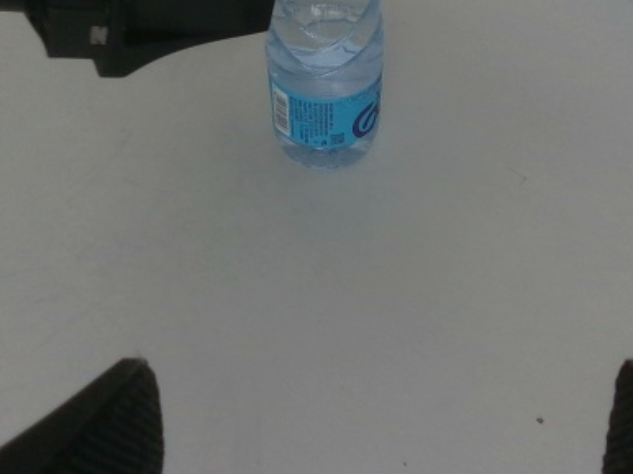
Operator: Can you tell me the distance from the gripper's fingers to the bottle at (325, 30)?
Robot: 28.1cm
